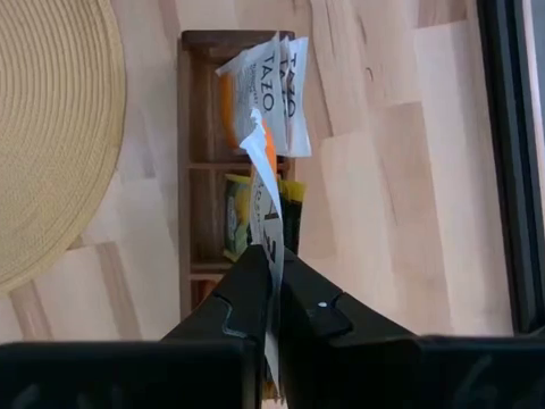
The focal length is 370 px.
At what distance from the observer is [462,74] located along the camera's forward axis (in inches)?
12.00

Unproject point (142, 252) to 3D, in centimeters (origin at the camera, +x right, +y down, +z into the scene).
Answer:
(-10.7, 3.9, 29.4)

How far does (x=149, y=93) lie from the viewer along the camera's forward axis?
0.278m

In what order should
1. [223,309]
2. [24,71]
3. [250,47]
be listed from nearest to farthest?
[223,309] < [250,47] < [24,71]

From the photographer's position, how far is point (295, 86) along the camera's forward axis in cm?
20.9

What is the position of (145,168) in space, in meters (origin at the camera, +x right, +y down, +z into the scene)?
(-0.101, -0.028, 0.285)

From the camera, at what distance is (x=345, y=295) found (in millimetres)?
76

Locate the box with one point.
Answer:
(212, 159)

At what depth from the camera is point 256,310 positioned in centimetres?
6.8

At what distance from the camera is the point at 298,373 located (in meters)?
0.079

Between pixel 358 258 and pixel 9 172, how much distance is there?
290 mm

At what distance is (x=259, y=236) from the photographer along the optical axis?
0.106 meters

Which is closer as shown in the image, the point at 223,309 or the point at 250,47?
the point at 223,309

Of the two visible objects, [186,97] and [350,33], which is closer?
[186,97]

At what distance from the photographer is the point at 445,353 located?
0.036m

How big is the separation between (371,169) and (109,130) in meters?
0.211

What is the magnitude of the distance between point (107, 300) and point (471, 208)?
0.312 m

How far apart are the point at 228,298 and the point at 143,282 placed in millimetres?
250
